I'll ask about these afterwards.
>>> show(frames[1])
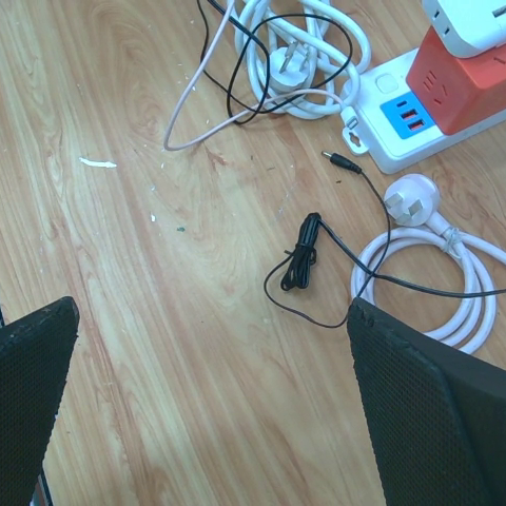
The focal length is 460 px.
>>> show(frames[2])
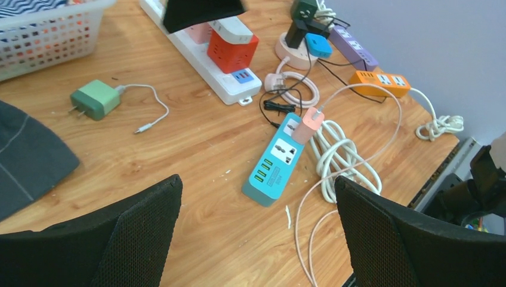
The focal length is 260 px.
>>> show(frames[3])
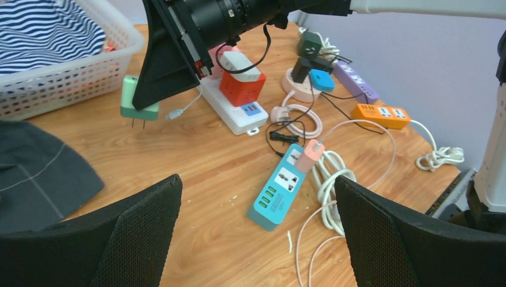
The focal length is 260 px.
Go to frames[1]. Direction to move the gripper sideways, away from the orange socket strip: left.
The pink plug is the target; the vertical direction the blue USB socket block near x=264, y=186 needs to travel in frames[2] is up.
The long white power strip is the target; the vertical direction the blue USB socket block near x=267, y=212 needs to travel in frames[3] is up.
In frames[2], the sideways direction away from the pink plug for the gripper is left.
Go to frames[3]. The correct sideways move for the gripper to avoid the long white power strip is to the right.
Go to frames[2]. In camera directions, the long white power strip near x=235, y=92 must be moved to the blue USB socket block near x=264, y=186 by 4.7cm right, 14.1cm down and 8.4cm back.
